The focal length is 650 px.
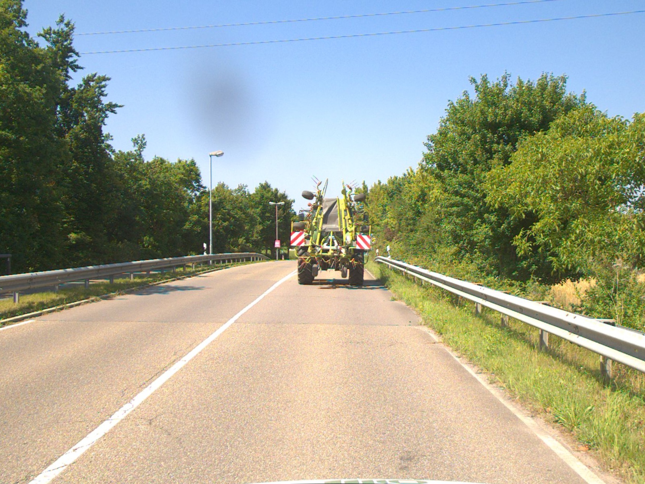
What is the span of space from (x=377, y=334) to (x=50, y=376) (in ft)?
17.5

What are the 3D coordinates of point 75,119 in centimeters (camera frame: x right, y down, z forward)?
(-1198, -564, 3186)

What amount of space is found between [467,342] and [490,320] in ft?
8.35

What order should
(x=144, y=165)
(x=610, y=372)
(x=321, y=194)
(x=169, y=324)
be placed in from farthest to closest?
(x=144, y=165) → (x=321, y=194) → (x=169, y=324) → (x=610, y=372)

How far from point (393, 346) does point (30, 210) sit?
20846 millimetres

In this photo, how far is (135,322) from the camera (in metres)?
12.1

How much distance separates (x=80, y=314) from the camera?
1337cm

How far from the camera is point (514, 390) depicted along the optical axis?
6459 mm

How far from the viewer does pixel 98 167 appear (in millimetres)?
31949

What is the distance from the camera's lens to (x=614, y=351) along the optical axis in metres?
5.83

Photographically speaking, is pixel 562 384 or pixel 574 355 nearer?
pixel 562 384

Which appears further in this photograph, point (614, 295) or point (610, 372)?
point (614, 295)

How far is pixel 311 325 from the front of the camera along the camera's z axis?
38.8 ft

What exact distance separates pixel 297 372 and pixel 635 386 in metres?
3.58

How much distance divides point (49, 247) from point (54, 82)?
6185 mm

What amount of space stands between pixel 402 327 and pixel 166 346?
4351 mm

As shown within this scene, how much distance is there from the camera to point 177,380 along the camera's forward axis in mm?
7114

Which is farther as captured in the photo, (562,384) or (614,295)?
(614,295)

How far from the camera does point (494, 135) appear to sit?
20516 millimetres

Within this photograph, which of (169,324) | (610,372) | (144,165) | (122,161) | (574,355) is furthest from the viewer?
(144,165)

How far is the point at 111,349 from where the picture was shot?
9.17 meters

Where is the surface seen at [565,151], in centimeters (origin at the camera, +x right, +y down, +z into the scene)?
(466, -166, 1234)

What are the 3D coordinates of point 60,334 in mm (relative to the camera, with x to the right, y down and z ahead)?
(-4234, 1421, 10662)
